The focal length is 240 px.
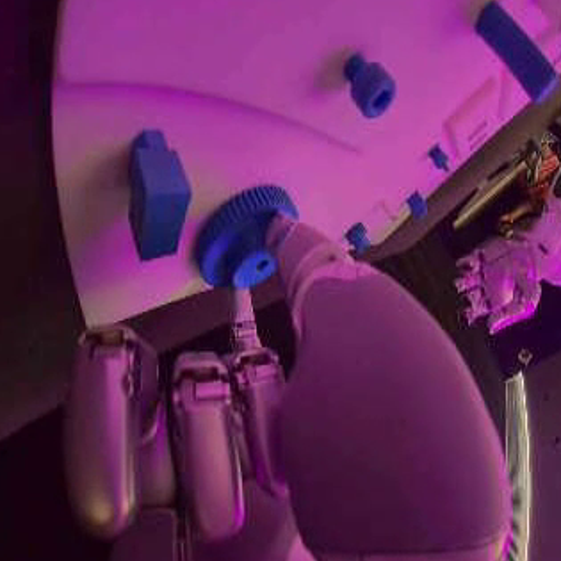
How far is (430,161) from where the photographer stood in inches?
7.98

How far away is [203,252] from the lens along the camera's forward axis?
113 mm

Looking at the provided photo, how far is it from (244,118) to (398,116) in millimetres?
88

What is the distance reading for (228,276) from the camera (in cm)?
12.8

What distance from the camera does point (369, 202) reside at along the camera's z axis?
0.680 ft

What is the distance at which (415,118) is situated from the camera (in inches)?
4.83

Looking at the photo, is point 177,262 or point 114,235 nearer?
point 114,235

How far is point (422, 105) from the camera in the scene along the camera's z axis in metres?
0.114

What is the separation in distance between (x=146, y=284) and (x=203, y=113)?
79 mm

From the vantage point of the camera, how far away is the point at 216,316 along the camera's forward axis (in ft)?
0.773

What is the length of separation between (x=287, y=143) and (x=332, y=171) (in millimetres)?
47

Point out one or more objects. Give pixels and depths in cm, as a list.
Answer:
- blue toothed gear (243, 234): 11.6 cm

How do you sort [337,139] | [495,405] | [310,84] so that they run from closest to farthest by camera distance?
1. [310,84]
2. [337,139]
3. [495,405]

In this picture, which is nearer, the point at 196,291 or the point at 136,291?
the point at 136,291

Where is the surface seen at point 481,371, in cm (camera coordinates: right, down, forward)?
(177.5, 58.3, 157.8)

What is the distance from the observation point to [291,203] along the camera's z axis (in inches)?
4.90

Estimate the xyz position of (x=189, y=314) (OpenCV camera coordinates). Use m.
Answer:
(-0.077, 0.021, 0.196)

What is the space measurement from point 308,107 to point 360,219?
6.76 inches
